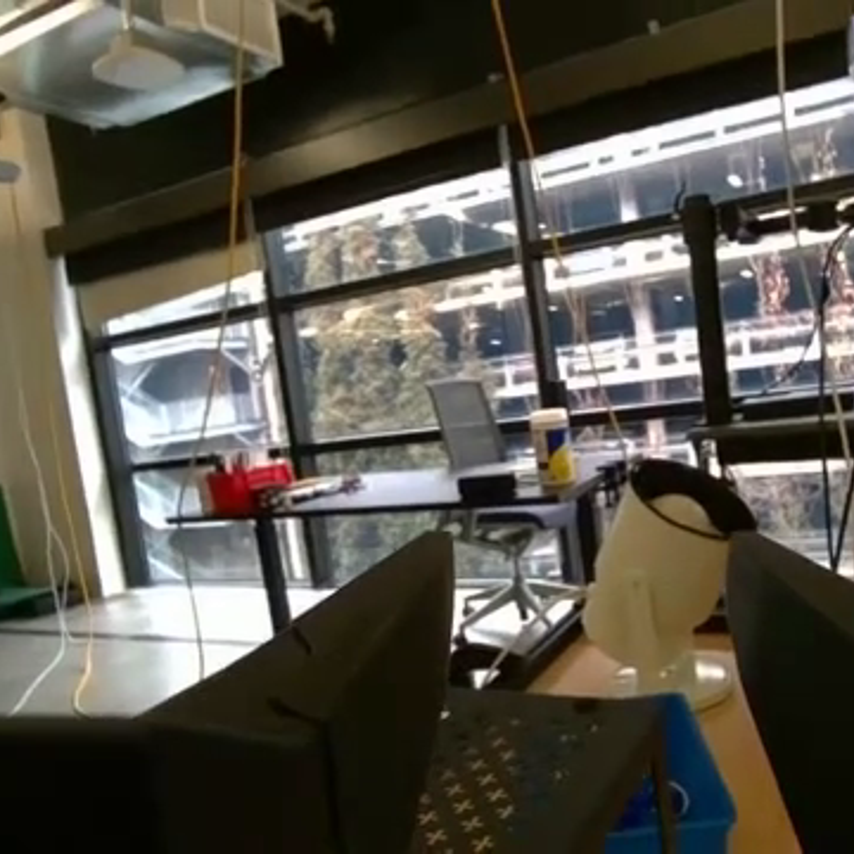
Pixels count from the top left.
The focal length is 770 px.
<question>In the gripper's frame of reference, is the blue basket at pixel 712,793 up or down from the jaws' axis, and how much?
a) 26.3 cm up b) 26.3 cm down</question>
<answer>b) 26.3 cm down</answer>
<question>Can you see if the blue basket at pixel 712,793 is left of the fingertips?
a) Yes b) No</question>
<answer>b) No</answer>
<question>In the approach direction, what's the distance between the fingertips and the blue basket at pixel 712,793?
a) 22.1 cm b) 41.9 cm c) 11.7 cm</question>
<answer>a) 22.1 cm</answer>
